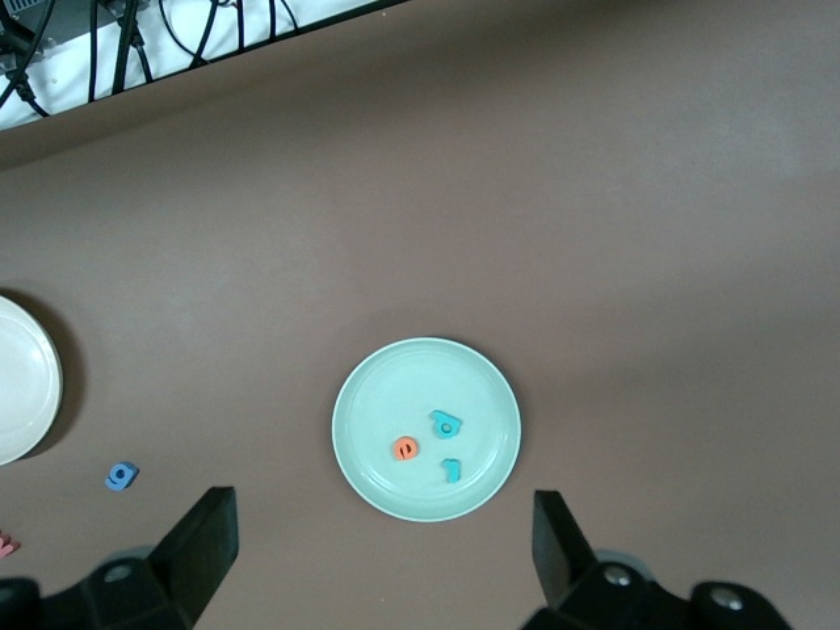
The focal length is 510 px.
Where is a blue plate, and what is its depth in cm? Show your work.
Pixel: (412, 379)
Opposite edges: (360, 363), (492, 495)
Apparent span = √((492 − 360)² + (495 − 363)²) = 187 px
Physical span ≈ 19.9 cm
Distance from the camera = focal length × physical span ÷ apparent span = 510 × 19.9 ÷ 187 = 54.3 cm
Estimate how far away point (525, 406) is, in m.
0.552
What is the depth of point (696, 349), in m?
0.541
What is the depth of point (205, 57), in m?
0.543
